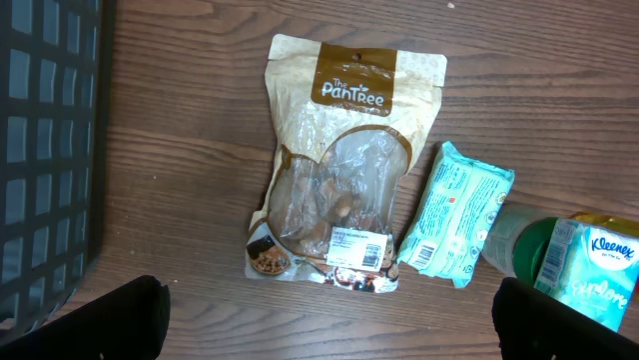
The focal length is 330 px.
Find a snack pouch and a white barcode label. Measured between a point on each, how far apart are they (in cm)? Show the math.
Snack pouch: at (355, 96), depth ~ 27.6 cm
White barcode label: at (357, 246), depth ~ 28.5 cm
Gap across the image ~ 12.9 cm
Depth gap = 28.5 - 27.6 = 0.9 cm
Distance = sqrt(gap across the image**2 + depth gap**2) = sqrt(12.9**2 + 0.9**2) = 12.9 cm
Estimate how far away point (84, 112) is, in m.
0.24
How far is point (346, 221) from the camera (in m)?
0.28
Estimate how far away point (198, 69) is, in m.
0.30
